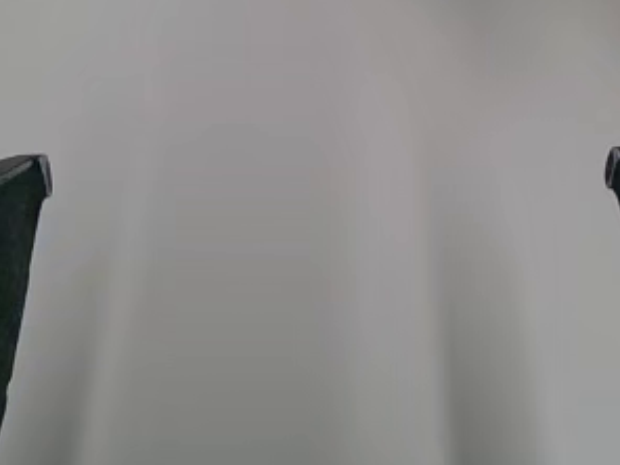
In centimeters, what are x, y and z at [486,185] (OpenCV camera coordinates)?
(4.1, -1.1, 19.4)

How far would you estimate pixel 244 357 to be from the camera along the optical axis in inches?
6.93

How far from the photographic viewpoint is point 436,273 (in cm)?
18.2

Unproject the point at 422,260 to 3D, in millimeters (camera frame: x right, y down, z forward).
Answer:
(25, 6, 185)

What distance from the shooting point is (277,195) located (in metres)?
0.198

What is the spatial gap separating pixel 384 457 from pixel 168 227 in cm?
7.2

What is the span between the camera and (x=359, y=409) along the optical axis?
16.8cm

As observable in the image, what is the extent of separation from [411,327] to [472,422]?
0.075 ft

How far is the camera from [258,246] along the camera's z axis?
191 mm

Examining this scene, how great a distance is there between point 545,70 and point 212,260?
0.099 metres

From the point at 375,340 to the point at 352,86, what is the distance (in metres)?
0.073

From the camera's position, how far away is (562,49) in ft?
0.710

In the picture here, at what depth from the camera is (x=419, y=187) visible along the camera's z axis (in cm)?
19.5

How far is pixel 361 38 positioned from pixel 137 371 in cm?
10.9

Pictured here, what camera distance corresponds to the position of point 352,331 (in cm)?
17.7

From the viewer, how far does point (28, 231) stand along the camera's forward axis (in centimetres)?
9.6

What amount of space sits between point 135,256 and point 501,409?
0.283 ft

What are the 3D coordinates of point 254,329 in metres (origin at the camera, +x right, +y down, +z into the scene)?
(-0.012, 0.020, 0.179)
